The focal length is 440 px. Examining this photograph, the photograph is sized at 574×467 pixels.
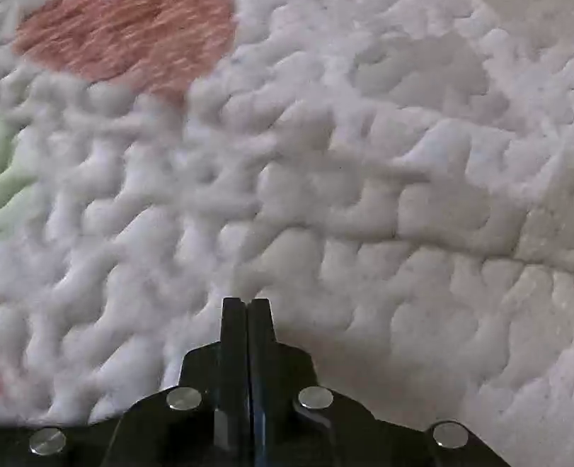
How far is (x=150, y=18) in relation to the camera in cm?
15.4

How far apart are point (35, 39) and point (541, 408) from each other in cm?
24.9

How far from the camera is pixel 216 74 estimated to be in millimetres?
147

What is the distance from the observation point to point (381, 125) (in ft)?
0.45

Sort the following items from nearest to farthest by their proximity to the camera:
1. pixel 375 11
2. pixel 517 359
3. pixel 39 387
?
pixel 39 387
pixel 517 359
pixel 375 11

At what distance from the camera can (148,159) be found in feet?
0.46

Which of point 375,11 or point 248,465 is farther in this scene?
point 375,11

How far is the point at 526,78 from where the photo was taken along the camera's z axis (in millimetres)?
166

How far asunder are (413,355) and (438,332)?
0.01 metres

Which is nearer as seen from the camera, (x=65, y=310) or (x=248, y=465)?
(x=248, y=465)

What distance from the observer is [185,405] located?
75 mm

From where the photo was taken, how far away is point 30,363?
11.9 centimetres

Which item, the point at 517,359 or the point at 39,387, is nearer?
the point at 39,387

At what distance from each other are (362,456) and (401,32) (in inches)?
6.28

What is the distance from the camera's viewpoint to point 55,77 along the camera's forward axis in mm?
142

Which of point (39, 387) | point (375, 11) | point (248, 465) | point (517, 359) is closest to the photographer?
point (248, 465)

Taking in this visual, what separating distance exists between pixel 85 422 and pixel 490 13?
9.32 inches

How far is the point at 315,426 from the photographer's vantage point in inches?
2.99

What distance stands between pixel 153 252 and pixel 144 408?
0.229 feet

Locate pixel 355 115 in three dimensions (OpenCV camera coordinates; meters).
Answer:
(0.023, -0.037, 0.135)

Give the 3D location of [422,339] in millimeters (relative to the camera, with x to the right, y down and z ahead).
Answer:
(46, 36, 139)

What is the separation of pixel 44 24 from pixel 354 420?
0.18 metres

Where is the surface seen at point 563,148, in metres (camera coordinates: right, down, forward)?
(0.105, -0.029, 0.137)
